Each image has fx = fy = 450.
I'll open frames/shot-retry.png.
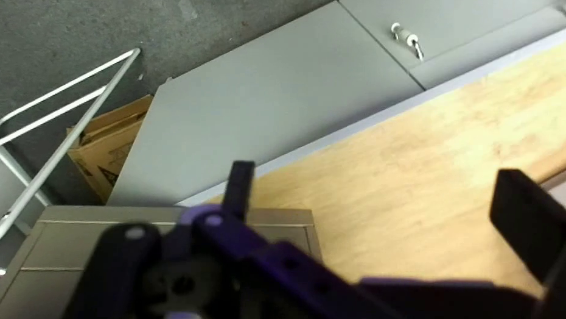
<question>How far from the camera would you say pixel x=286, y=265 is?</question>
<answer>9.2 cm</answer>
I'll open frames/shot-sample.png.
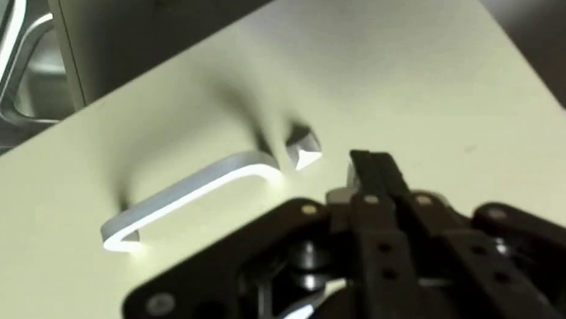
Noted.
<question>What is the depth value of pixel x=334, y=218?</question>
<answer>12.7 cm</answer>
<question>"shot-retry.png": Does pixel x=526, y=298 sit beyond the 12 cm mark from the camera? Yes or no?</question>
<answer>No</answer>
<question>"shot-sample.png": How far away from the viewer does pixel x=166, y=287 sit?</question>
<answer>9.1 cm</answer>
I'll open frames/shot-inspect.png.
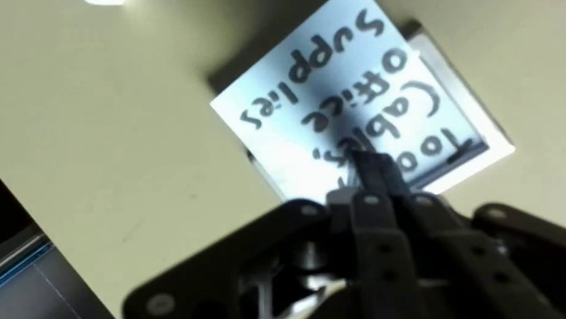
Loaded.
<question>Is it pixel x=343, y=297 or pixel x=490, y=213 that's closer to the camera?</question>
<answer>Pixel x=343, y=297</answer>
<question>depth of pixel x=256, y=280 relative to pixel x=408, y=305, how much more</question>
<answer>2.2 cm</answer>
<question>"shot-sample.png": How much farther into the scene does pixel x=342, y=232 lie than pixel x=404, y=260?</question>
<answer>2.8 cm</answer>
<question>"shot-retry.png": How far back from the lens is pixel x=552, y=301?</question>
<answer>8.0 cm</answer>
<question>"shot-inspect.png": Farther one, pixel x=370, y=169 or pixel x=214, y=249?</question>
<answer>Pixel x=370, y=169</answer>
